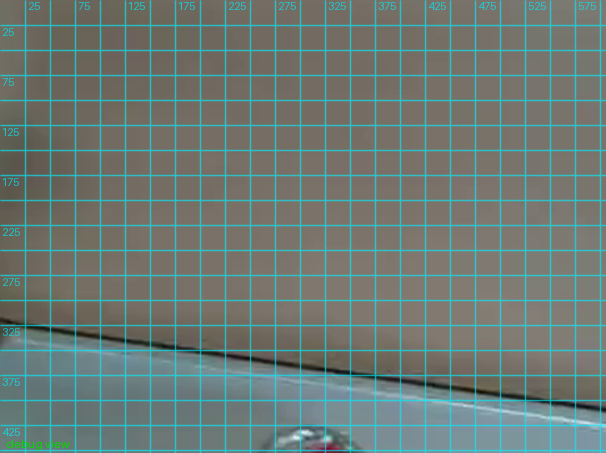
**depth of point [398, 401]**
20.9cm

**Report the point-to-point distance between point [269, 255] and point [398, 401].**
5.5cm

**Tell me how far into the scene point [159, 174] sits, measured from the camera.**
21.0cm

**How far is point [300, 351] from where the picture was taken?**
22.8cm

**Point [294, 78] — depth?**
19.5cm

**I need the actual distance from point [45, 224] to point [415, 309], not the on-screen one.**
11.2cm

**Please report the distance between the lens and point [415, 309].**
21.7cm

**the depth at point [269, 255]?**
21.6cm

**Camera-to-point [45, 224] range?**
22.1cm

